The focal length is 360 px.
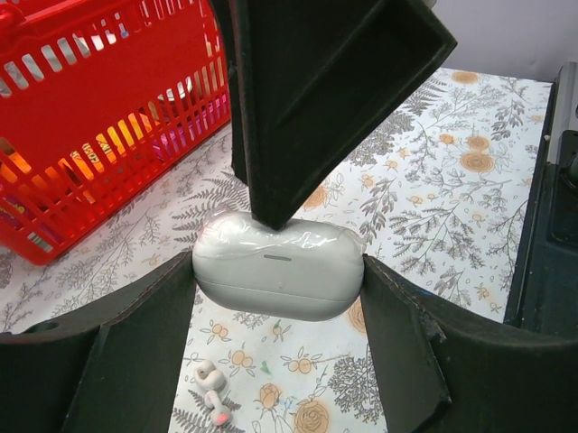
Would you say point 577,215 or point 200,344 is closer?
point 200,344

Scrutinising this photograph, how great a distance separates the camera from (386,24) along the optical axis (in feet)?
0.338

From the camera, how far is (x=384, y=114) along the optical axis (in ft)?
0.352

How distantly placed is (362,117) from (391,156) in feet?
1.274

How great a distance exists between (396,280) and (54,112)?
14.29 inches

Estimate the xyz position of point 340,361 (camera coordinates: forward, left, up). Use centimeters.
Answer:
(30.9, -5.1, -12.4)

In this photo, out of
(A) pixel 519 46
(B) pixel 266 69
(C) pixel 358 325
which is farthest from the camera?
(A) pixel 519 46

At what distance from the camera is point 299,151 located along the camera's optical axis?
0.116 metres

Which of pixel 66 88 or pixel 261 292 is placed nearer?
pixel 261 292

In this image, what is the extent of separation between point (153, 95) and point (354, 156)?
26.7 cm

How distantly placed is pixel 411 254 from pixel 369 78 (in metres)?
0.296

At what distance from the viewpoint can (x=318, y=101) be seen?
0.110 meters

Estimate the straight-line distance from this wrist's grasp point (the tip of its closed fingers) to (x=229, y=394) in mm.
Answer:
205

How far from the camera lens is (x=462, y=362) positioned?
0.216 ft

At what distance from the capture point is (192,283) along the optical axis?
0.141 meters

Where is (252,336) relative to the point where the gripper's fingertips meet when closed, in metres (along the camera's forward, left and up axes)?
(0.183, 0.026, -0.092)

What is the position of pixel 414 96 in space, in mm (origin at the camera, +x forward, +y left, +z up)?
(561, -212, 196)

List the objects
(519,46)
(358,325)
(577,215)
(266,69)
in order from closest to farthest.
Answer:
1. (266,69)
2. (358,325)
3. (577,215)
4. (519,46)

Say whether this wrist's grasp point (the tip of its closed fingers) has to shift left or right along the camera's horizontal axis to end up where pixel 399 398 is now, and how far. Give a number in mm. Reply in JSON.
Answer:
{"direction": "right", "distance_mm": 35}

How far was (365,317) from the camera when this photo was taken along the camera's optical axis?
0.139m

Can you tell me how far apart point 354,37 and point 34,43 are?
0.316 metres

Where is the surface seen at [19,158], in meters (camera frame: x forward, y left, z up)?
(0.336, 0.252, 0.059)

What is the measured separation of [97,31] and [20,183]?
6.53 inches

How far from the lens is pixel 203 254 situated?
0.132 meters

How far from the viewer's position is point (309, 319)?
0.455 feet

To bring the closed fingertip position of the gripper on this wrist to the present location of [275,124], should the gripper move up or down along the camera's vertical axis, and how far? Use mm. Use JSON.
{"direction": "up", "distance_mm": 48}

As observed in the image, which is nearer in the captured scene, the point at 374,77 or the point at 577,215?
the point at 374,77
